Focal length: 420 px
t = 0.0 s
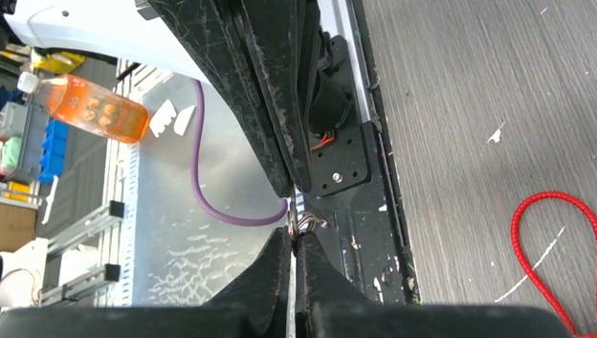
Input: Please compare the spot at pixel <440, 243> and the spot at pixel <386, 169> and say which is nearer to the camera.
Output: The spot at pixel <440, 243>
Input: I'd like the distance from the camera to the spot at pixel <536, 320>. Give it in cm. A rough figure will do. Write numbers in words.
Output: Three centimetres
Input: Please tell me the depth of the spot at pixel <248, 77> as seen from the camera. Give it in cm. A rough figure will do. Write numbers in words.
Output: Thirteen centimetres
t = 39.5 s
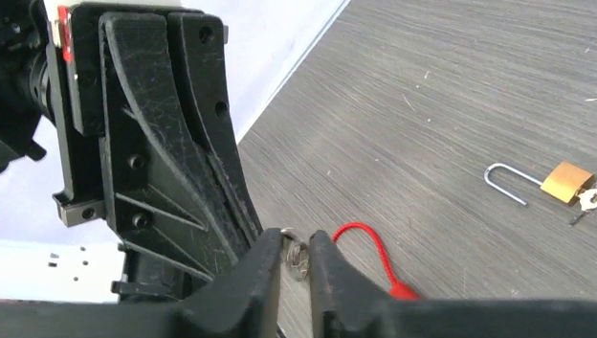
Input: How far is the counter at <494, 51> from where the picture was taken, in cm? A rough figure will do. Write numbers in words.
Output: Forty-five centimetres
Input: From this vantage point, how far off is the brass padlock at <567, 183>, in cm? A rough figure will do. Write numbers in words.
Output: Thirty-three centimetres
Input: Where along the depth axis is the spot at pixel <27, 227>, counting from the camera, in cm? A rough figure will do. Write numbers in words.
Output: Sixty-seven centimetres
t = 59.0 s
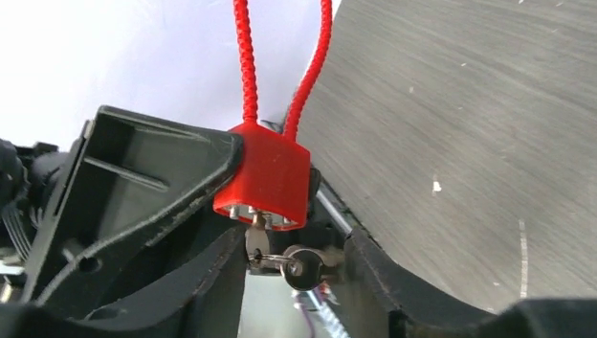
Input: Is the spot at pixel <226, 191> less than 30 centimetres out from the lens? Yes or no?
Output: Yes
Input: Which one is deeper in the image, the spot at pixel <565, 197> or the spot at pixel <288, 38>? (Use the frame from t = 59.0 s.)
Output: The spot at pixel <288, 38>
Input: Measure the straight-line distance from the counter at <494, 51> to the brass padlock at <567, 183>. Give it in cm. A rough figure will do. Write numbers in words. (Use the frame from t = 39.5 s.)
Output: Eighteen centimetres
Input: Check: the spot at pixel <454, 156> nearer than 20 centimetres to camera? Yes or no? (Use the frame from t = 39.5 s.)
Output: No
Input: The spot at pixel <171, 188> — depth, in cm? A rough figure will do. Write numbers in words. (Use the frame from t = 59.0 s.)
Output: Fifteen centimetres
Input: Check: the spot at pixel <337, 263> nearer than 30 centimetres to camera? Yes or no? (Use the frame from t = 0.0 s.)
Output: No
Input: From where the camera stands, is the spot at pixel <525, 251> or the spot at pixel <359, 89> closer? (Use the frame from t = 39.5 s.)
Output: The spot at pixel <525, 251>
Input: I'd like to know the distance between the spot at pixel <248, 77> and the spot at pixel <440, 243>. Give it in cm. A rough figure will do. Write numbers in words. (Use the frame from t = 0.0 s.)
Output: Thirty centimetres
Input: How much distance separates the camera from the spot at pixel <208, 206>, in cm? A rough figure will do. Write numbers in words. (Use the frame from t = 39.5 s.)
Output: Sixteen centimetres
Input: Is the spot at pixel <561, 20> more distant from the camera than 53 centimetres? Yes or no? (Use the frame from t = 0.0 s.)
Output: No
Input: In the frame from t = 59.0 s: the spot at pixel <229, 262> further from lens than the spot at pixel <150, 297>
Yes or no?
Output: Yes
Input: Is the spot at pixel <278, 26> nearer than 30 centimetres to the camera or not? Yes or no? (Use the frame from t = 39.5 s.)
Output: No
